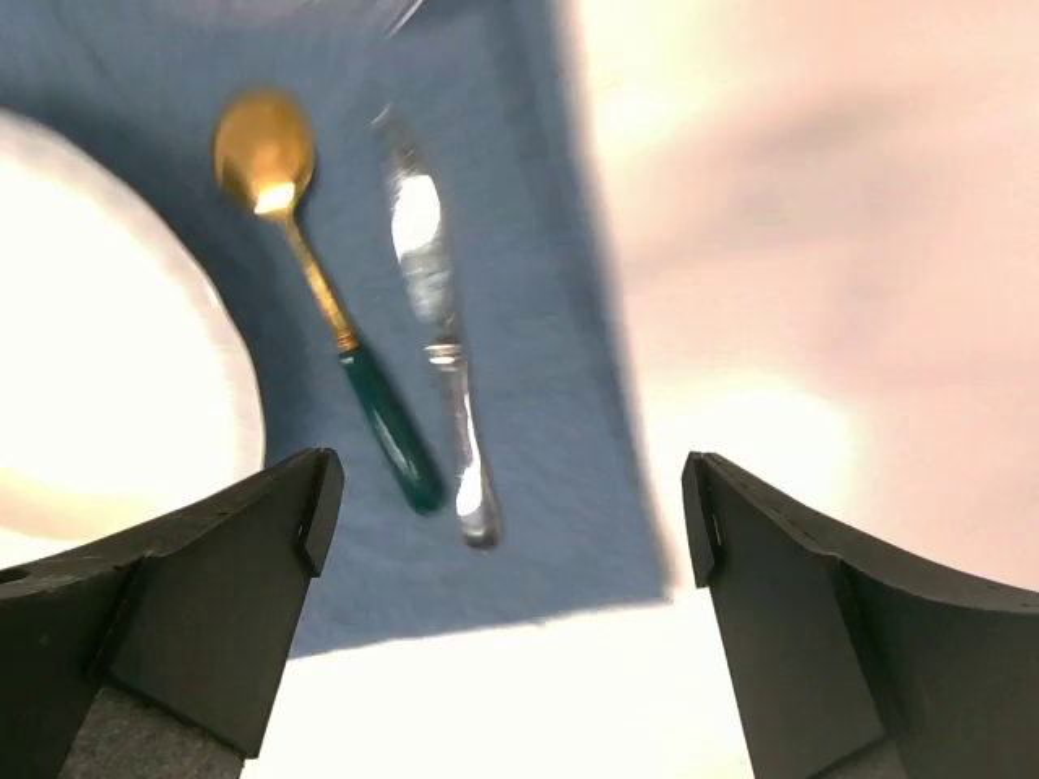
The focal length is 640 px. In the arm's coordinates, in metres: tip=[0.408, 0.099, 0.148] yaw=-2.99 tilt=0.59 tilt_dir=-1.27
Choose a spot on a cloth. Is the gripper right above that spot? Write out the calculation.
Cloth: pixel (132, 77)
Going straight down, the gripper lands at: (551, 349)
Gap right in the image ≈ -0.158 m
Gap up in the image ≈ 0.104 m
Image right, in the arm's axes = (cos(yaw), sin(yaw)) = (cos(-2.99), sin(-2.99)) = (-0.989, -0.151)
Image up, in the arm's axes = (-sin(yaw), cos(yaw)) = (0.151, -0.989)
Move = gap right * image right + gap up * image up = -0.158 * (-0.989, -0.151) + 0.104 * (0.151, -0.989) = (0.172, -0.079) m
Target = tip + move = (0.408, 0.099) + (0.172, -0.079) = (0.580, 0.020) m
Length of the move = sqrt(0.172^2 + (-0.079)^2) = 0.189 m
Lined up (within 0.02 m)? 0.189 >= 0.02, so no
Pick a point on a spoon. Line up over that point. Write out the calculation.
Spoon: pixel (265, 138)
Going straight down, the gripper lands at: (551, 349)
Gap right in the image ≈ -0.109 m
Gap up in the image ≈ 0.082 m
Image right, in the arm's axes = (cos(yaw), sin(yaw)) = (cos(-2.99), sin(-2.99)) = (-0.989, -0.151)
Image up, in the arm's axes = (-sin(yaw), cos(yaw)) = (0.151, -0.989)
Move = gap right * image right + gap up * image up = -0.109 * (-0.989, -0.151) + 0.082 * (0.151, -0.989) = (0.120, -0.065) m
Target = tip + move = (0.408, 0.099) + (0.120, -0.065) = (0.528, 0.034) m
Length of the move = sqrt(0.120^2 + (-0.065)^2) = 0.136 m
Lined up before moving (within 0.02 m)? 0.136 >= 0.02, so no
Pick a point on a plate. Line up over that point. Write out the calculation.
Plate: pixel (132, 414)
Going straight down, the gripper lands at: (551, 349)
Gap right in the image ≈ -0.186 m
Gap up in the image ≈ -0.031 m
Image right, in the arm's axes = (cos(yaw), sin(yaw)) = (cos(-2.99), sin(-2.99)) = (-0.989, -0.151)
Image up, in the arm's axes = (-sin(yaw), cos(yaw)) = (0.151, -0.989)
Move = gap right * image right + gap up * image up = -0.186 * (-0.989, -0.151) + (-0.031) * (0.151, -0.989) = (0.179, 0.059) m
Target = tip + move = (0.408, 0.099) + (0.179, 0.059) = (0.587, 0.158) m
Length of the move = sqrt(0.179^2 + 0.059^2) = 0.188 m
Lined up before moving (within 0.02 m)? 0.188 >= 0.02, so no
